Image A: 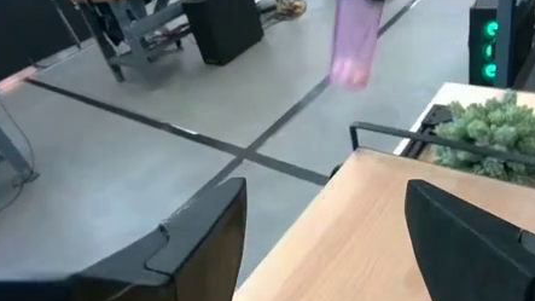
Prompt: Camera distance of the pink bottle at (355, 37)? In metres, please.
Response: approx. 0.17 meters

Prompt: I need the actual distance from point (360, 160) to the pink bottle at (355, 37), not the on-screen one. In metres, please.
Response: approx. 0.26 meters

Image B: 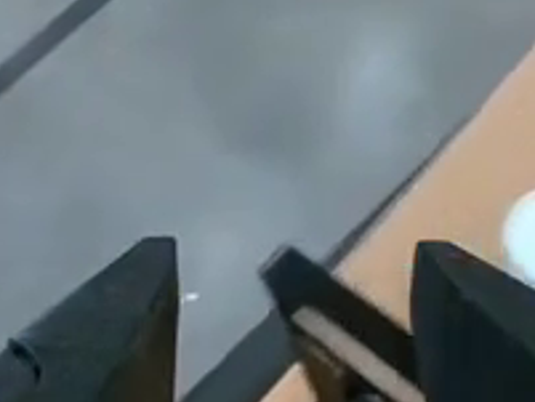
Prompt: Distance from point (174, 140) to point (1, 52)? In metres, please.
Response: approx. 0.52 meters

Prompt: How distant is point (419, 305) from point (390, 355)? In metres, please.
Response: approx. 0.11 meters

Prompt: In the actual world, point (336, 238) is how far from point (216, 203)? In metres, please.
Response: approx. 0.23 meters

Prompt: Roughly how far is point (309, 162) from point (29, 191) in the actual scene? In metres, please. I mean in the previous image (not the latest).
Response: approx. 1.78 meters

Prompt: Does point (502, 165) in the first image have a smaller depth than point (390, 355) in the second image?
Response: no

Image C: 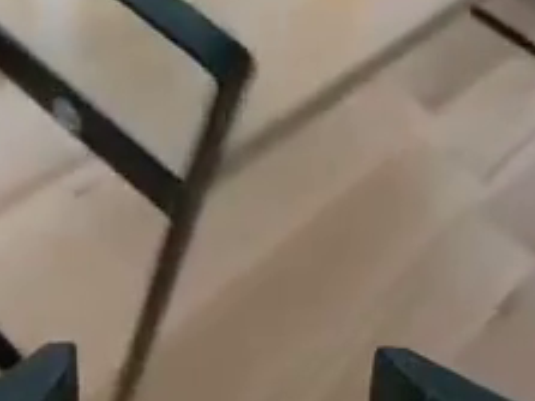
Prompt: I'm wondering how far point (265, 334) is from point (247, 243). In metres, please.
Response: approx. 0.05 meters

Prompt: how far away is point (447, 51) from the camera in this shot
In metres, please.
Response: approx. 0.50 meters

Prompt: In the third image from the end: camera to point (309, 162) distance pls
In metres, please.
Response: approx. 2.02 meters

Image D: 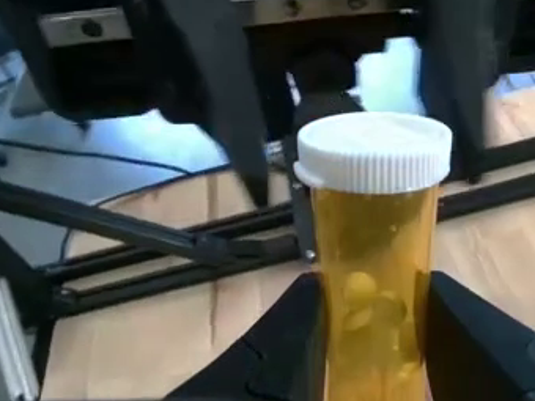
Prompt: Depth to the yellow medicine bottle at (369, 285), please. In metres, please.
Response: approx. 0.09 meters

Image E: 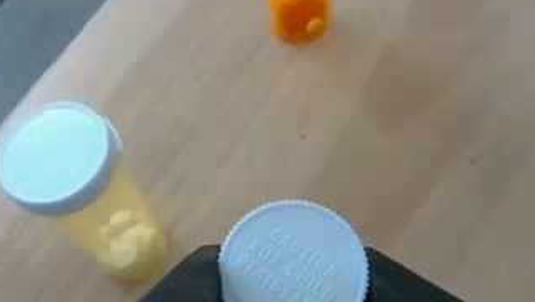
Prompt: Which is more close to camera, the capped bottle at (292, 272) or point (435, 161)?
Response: the capped bottle at (292, 272)

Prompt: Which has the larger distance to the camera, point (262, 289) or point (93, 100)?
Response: point (93, 100)

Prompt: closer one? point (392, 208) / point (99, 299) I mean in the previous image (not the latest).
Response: point (392, 208)

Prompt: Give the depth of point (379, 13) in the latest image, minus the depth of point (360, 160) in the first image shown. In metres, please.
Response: -0.21 meters

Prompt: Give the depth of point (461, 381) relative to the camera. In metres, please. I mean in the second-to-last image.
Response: approx. 0.07 meters

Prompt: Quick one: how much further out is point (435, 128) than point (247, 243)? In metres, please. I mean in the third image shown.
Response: approx. 0.10 meters

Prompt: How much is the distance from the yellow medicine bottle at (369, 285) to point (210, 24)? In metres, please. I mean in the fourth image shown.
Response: approx. 0.08 meters

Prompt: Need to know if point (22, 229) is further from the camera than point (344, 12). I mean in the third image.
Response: yes

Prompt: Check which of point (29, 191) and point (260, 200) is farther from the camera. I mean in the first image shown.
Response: point (29, 191)

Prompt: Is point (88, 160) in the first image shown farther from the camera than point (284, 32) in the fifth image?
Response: yes

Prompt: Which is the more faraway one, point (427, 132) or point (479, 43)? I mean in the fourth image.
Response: point (479, 43)

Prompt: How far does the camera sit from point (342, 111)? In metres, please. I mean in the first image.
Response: approx. 2.31 meters

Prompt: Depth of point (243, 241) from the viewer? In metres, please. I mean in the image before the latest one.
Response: approx. 0.58 meters

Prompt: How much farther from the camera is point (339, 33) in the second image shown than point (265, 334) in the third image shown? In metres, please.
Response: 1.34 meters

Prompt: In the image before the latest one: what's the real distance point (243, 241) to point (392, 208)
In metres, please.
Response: approx. 0.50 meters

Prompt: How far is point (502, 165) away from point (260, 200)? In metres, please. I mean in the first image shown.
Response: approx. 1.55 meters

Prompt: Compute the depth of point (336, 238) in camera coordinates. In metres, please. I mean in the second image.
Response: approx. 1.43 meters

